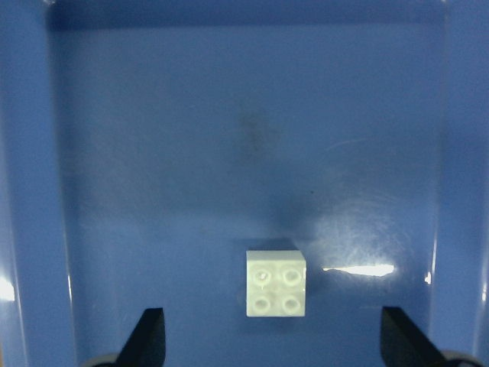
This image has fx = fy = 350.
Can you estimate how wide the block actually is? Give it in cm.
3.3 cm
